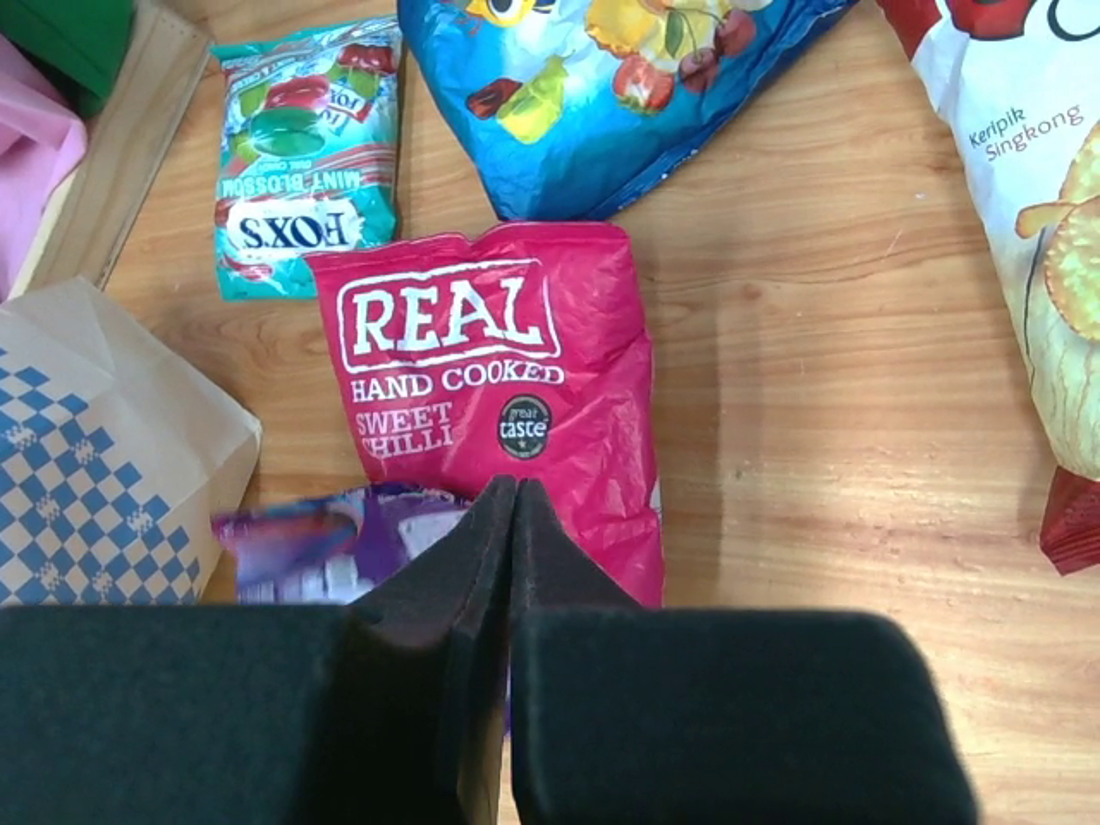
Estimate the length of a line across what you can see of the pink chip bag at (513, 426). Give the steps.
Physical size ≈ 15.3 cm
Edges: (358, 452), (650, 404)
Size in the image = sqrt((650 - 358)^2 + (452 - 404)^2) = 296 px
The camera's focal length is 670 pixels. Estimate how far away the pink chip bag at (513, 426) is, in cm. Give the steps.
Depth = focal length * physical size / size in the image = 670 * 15.3 / 296 = 34.6 cm
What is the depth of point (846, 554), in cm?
30.6
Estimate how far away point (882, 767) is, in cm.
2.9
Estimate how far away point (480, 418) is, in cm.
32.9
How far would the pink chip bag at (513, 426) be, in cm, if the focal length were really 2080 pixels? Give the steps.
Depth = focal length * physical size / size in the image = 2080 * 15.3 / 296 = 107.5 cm
